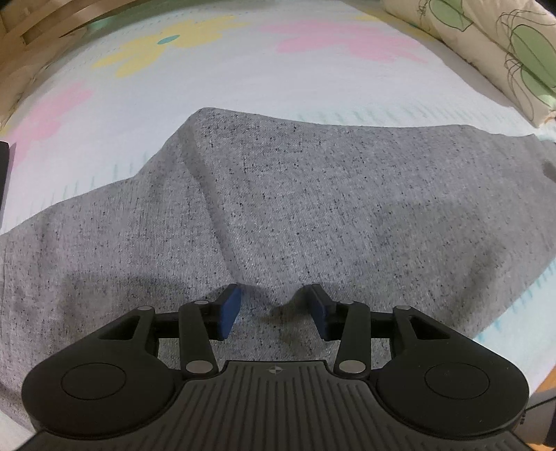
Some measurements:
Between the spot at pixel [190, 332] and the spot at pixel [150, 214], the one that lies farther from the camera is the spot at pixel [150, 214].
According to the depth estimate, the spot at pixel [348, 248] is 15 cm from the camera.
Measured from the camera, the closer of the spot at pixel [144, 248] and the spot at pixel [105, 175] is the spot at pixel [144, 248].
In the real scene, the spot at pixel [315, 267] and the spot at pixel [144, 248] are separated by 11 cm, point to point.
